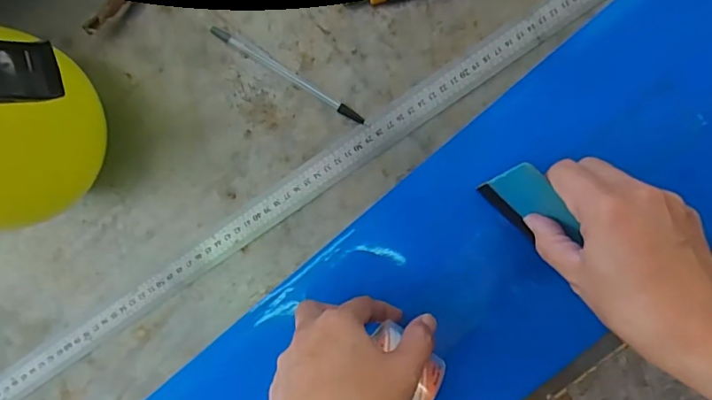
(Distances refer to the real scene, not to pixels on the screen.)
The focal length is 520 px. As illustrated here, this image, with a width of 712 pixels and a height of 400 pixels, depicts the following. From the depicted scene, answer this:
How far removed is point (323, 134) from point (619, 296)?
0.240 meters

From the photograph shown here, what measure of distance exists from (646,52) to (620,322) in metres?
0.232

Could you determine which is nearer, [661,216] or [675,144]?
[661,216]

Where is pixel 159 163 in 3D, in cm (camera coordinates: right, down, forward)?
(-16.0, -3.0, 42.6)

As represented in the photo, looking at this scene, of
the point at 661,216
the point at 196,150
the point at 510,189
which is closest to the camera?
the point at 661,216

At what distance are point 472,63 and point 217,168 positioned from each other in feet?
0.716

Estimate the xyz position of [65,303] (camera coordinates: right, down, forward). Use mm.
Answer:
(-245, 87, 441)

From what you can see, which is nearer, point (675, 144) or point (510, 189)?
point (510, 189)

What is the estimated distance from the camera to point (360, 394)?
0.288m

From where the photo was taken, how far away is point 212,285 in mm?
433

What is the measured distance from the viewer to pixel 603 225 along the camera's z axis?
304mm

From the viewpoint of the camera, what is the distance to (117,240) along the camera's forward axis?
43.5 centimetres

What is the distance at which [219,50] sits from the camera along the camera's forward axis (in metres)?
0.414

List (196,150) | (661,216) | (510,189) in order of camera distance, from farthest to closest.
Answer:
(196,150) > (510,189) > (661,216)

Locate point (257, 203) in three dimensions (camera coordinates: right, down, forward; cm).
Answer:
(-8.1, 0.3, 42.7)

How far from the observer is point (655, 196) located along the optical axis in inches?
12.07

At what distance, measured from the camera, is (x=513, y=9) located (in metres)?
0.400

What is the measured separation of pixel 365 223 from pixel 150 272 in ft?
0.603

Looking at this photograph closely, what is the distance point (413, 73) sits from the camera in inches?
16.06

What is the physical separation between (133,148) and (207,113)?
69 millimetres

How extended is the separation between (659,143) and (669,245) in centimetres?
17.4

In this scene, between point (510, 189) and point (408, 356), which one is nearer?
point (408, 356)

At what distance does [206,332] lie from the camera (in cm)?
43.5
